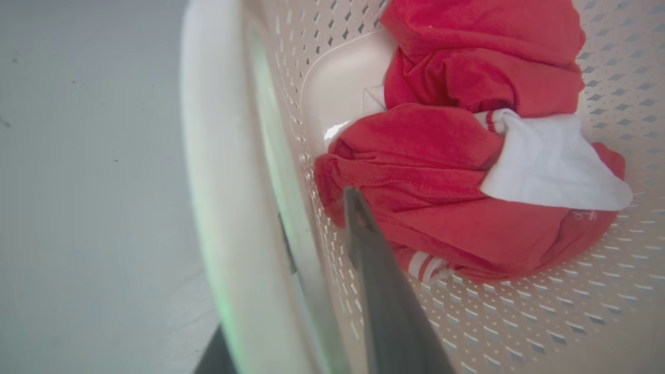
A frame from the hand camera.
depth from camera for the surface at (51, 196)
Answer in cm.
20.8
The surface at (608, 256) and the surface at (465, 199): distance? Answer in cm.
12.0
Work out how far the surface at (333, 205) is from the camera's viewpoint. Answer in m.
0.180
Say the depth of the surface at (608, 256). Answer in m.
0.172
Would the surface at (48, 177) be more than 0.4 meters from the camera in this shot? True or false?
false
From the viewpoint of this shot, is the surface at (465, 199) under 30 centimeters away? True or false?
true
